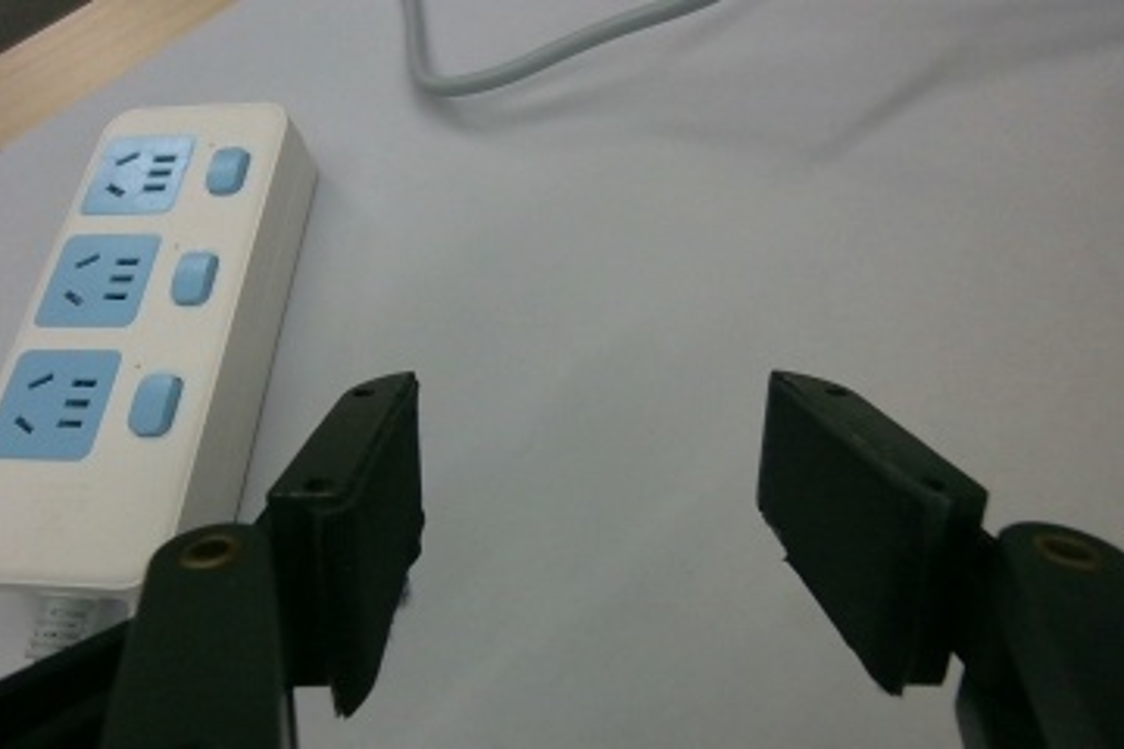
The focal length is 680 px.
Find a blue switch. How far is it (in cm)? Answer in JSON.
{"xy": [232, 160], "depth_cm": 22.4}
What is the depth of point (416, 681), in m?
0.181
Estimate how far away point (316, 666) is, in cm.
7.3
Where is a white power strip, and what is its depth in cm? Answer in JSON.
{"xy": [110, 444], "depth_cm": 18.7}
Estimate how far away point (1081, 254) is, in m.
0.215
